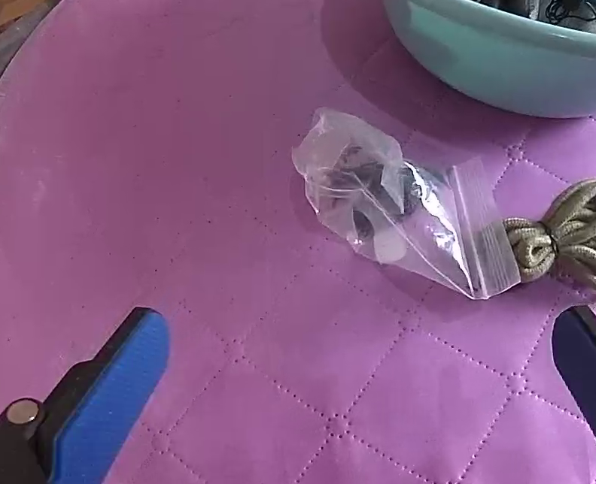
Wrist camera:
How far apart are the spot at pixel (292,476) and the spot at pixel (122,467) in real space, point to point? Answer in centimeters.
about 8.4 cm

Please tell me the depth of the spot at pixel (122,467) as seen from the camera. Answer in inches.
about 7.8 in

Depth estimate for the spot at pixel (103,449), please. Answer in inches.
about 3.3 in

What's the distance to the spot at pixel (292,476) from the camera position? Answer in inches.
about 7.4 in

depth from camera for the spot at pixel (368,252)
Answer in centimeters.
about 22.2 cm

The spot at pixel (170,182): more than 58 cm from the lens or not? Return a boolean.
false

